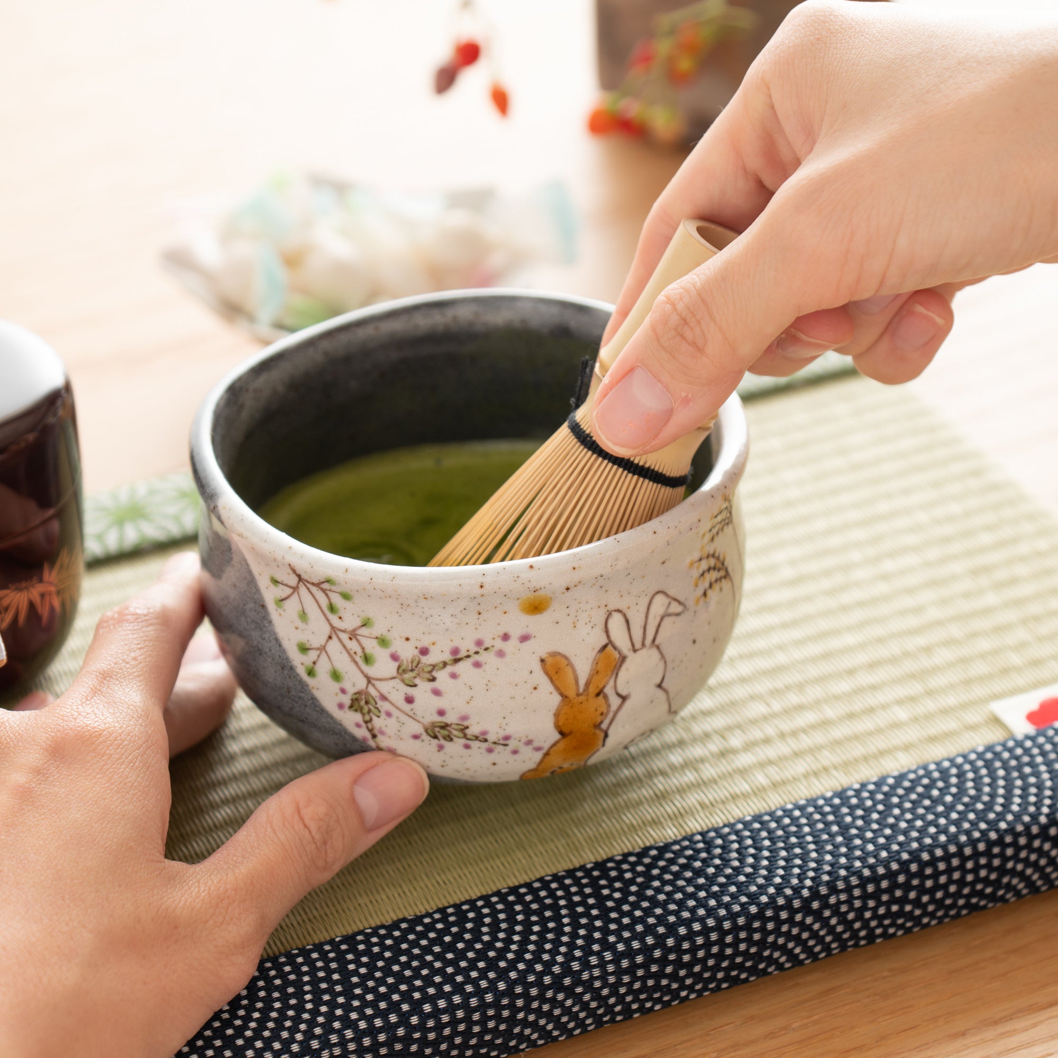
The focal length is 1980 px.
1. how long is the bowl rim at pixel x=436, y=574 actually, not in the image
11.9 centimetres
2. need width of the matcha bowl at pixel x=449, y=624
12.2 centimetres
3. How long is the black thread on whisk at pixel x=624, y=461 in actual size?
2.9 centimetres
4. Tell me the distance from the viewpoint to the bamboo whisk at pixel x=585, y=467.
42.8 centimetres
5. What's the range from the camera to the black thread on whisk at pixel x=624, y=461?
42.3 centimetres
